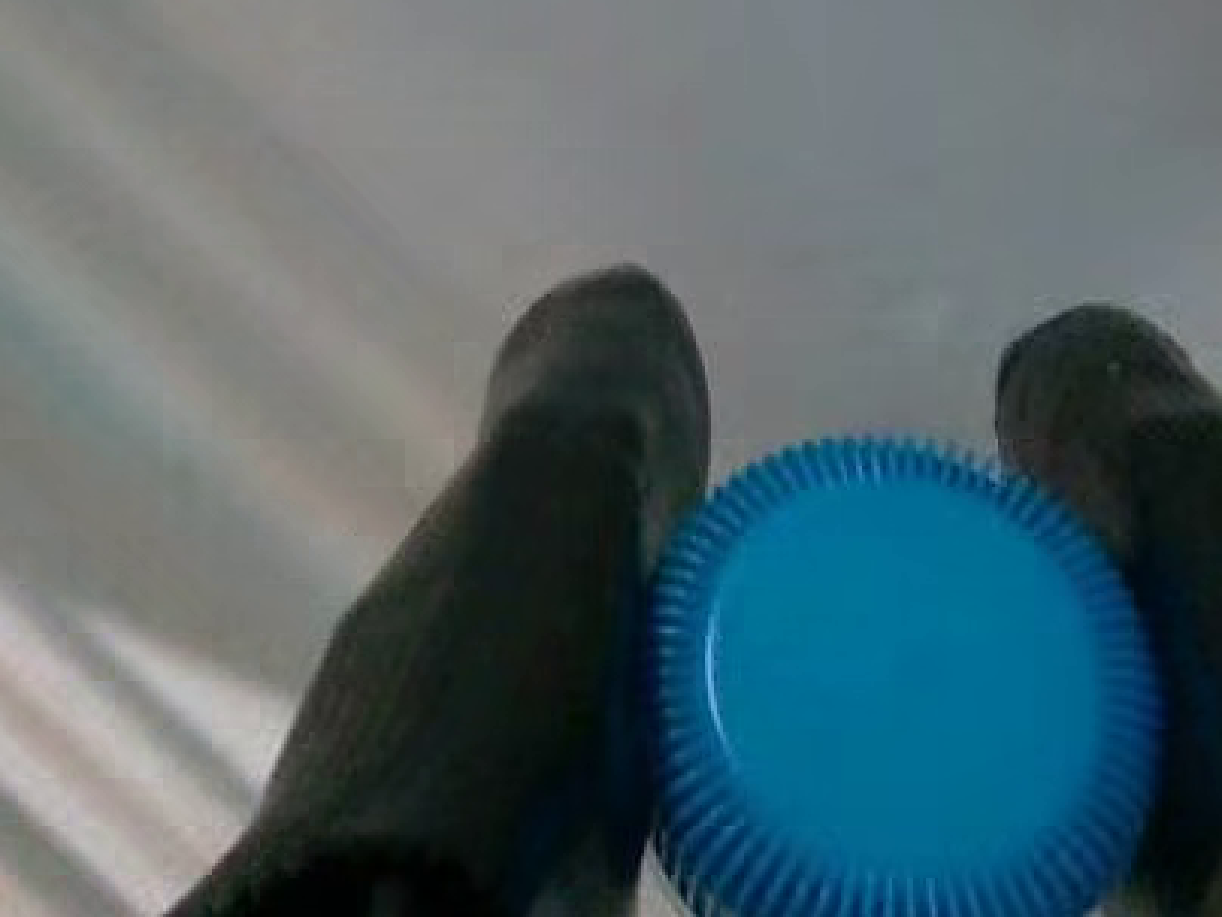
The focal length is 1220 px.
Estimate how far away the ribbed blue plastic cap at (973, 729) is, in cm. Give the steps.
Physical span ≈ 2.7 cm
Edge pixels: (660, 729), (1159, 729)
Span in the image = 1159 − 660 = 499 px
Depth = focal length × physical span / span in the image = 1220 × 2.7 / 499 = 6.6 cm
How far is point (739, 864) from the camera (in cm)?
6.2
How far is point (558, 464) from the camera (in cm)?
6.9
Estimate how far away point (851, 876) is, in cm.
6.2
